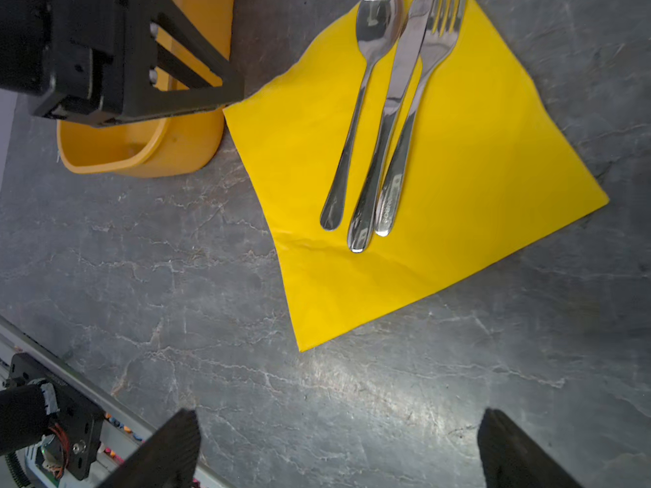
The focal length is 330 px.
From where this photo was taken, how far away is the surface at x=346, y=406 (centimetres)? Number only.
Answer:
23.0
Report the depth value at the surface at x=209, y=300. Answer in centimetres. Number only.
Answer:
29.9
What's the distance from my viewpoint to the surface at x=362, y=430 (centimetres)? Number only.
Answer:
22.3
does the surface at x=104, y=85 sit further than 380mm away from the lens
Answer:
No.
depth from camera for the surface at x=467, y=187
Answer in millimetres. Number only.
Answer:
198
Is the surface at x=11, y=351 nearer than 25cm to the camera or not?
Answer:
No.
